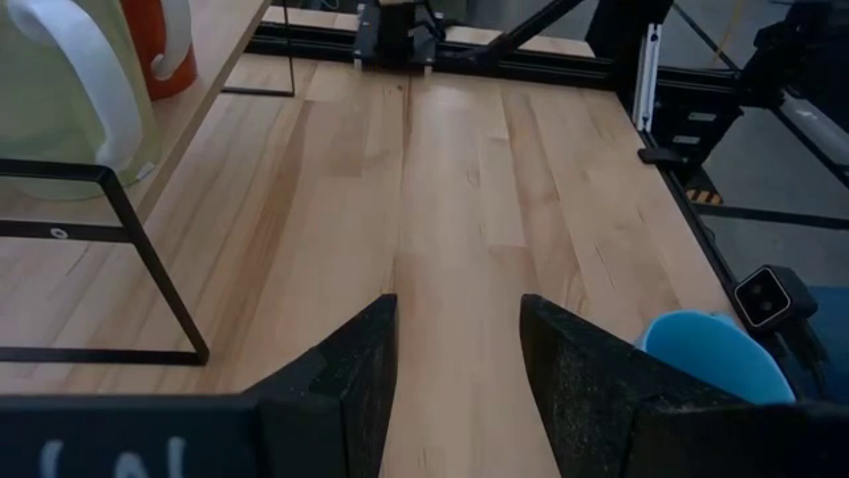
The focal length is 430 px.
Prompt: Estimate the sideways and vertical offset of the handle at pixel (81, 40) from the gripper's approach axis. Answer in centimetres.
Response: left 13.5 centimeters and up 7.2 centimeters

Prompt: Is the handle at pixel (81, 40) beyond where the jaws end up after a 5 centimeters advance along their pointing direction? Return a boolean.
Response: true

